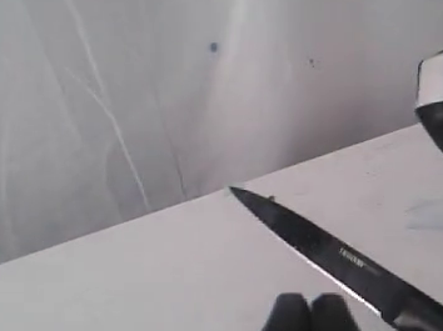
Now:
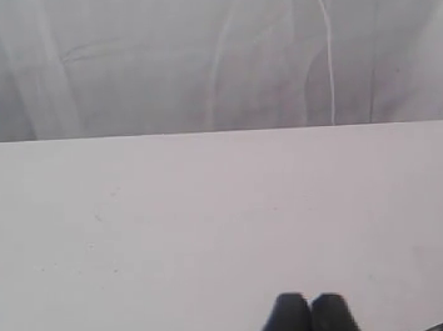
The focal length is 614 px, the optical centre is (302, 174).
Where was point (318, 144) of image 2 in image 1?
[136, 235]
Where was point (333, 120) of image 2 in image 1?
[148, 206]
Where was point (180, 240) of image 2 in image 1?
out of view
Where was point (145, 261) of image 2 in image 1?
out of view
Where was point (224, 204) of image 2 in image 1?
[45, 329]
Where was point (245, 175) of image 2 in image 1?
[64, 291]
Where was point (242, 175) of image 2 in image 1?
[60, 292]
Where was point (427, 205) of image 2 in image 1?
[251, 266]
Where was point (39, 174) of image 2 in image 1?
out of view
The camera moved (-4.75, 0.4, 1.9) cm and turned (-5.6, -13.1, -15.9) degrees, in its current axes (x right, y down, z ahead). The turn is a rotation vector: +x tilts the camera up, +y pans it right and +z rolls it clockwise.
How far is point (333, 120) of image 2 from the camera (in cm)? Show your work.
Match in image 1: (148, 206)
Lens distortion: small
With the camera's turn undone = (148, 206) rotated by (5.6, 13.1, 15.9) degrees = (295, 123)
Parallax in x = 295 − 333 = -38 px
Pixels from centre = 295 − 302 = -7 px
Depth = (focal length × move right − pixels from centre × move ahead) / parallax = (614 × (-4.75) − (-7) × 1.9) / (-38) = (-2916.5 − (-13.3)) / (-38) = -2903.2 / (-38) = 76.4 cm
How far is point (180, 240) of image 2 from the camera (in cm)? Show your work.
Match in image 1: out of view, so can't triangulate
Depth ≈ 55.8 cm
